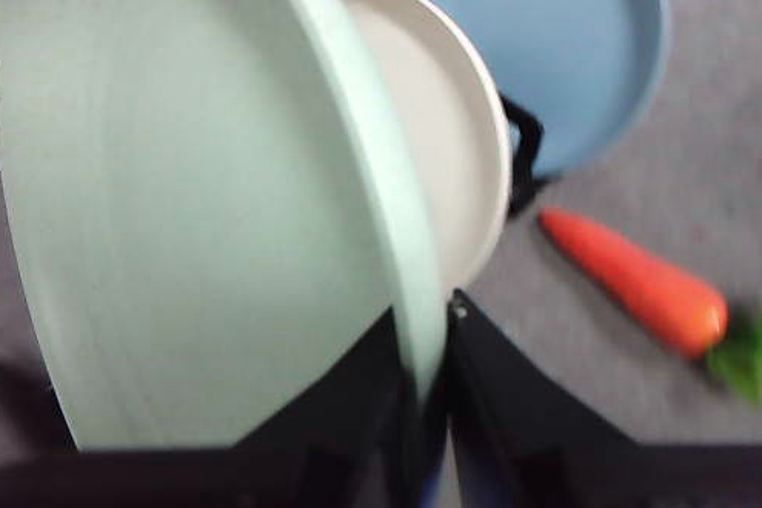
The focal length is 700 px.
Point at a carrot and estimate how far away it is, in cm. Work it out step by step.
Pixel: (670, 300)
Endpoints: (564, 211), (719, 340)
Apparent size = √((719 − 564)² + (340 − 211)²) = 202 px
Physical size ≈ 13.1 cm
Depth = focal length × physical size ÷ apparent size = 700 × 13.1 ÷ 202 = 45.4 cm
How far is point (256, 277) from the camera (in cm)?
17.3
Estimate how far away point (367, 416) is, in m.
0.086
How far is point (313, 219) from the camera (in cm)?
15.5
